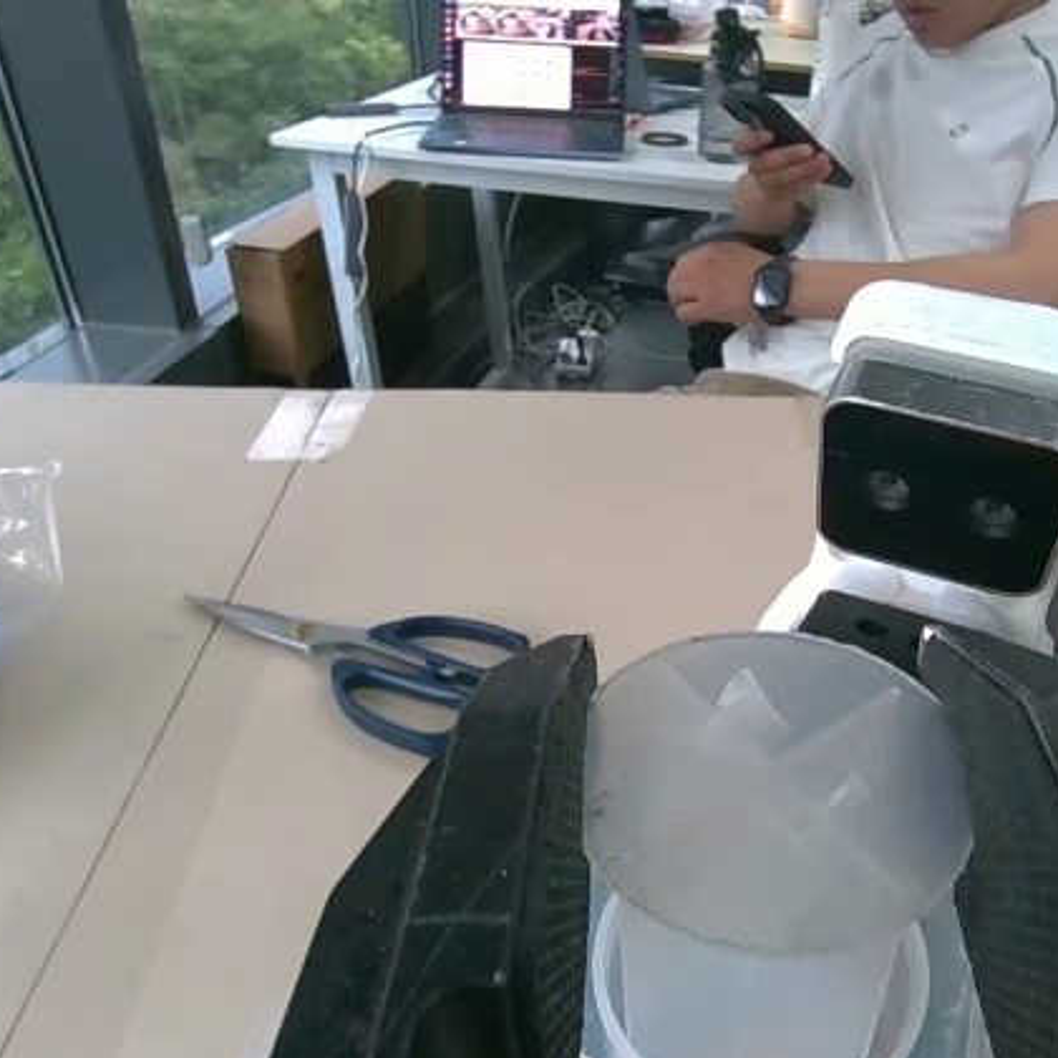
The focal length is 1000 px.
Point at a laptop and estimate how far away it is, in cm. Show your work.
Location: (535, 74)
Endpoints: (441, 74), (623, 80)
Apparent span = √((623 − 441)² + (80 − 74)²) = 182 px
Actual span ≈ 25.8 cm
Distance = focal length × actual span / apparent span = 1000 × 25.8 / 182 = 141.8 cm
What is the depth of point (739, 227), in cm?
113.2
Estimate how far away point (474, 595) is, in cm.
48.8
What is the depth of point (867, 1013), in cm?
11.4
